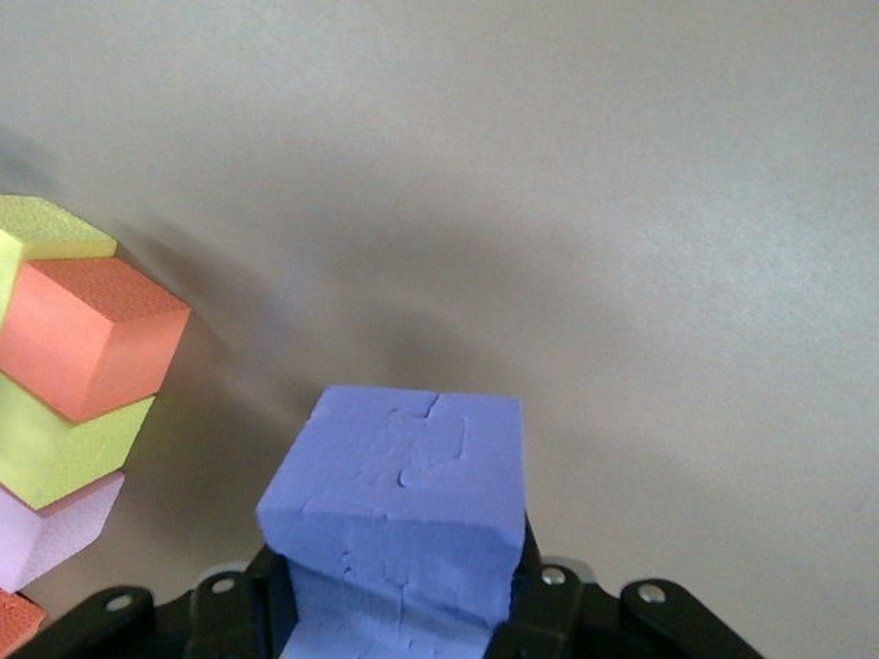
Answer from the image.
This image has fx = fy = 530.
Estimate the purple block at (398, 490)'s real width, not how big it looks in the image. about 63 millimetres
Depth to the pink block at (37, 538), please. about 298 millimetres
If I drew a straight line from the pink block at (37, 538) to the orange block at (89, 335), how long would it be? about 133 millimetres
